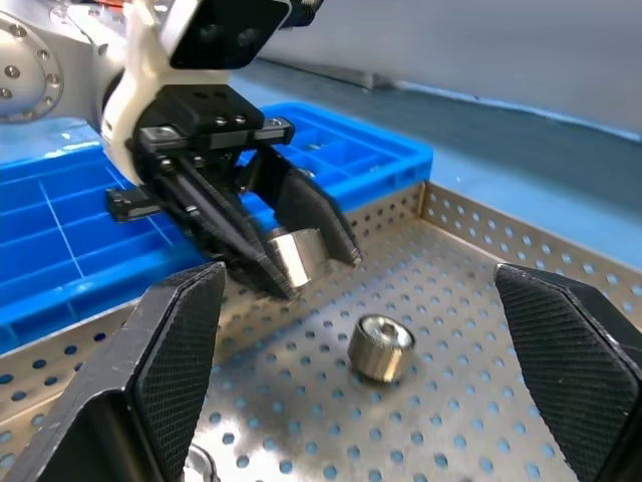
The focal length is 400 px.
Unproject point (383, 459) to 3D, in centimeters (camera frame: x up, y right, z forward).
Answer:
(-10.4, 3.4, 19.1)

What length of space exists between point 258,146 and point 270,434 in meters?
0.145

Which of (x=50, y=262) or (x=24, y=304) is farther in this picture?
(x=50, y=262)

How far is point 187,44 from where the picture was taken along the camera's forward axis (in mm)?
149

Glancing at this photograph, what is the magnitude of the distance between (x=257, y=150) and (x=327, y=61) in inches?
30.32

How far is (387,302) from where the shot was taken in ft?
0.918

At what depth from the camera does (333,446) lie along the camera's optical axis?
0.196 metres

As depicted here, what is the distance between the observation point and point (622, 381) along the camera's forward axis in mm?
60

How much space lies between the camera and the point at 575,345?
71 mm

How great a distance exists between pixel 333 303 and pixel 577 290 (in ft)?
0.692

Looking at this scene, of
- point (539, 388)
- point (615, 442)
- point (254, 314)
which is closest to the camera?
point (615, 442)

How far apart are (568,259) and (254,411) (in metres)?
0.236

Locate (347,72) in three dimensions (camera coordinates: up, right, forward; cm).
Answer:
(36.5, 7.1, 83.5)

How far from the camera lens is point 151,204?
0.172 metres

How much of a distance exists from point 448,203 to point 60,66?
288 millimetres

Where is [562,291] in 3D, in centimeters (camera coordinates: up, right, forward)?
(-0.9, 4.9, 7.7)

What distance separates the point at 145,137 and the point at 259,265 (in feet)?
0.234

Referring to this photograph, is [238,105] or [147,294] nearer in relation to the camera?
[147,294]

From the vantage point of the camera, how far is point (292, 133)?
207 mm

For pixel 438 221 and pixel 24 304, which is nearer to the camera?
pixel 24 304

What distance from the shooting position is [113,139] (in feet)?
0.546

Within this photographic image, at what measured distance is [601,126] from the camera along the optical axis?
0.539 m

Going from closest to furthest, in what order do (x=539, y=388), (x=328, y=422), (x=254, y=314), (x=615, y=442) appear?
(x=615, y=442), (x=539, y=388), (x=328, y=422), (x=254, y=314)
